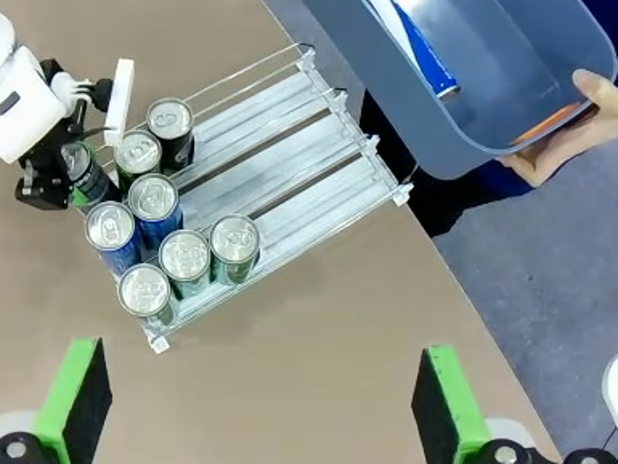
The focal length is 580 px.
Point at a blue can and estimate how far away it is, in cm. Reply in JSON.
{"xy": [113, 233], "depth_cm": 57.0}
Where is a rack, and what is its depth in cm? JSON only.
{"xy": [283, 158], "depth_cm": 75.4}
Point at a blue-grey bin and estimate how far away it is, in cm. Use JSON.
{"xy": [501, 20], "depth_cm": 54.9}
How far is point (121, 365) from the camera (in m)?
0.664
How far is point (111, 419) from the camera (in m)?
0.643
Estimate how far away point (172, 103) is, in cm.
63.8
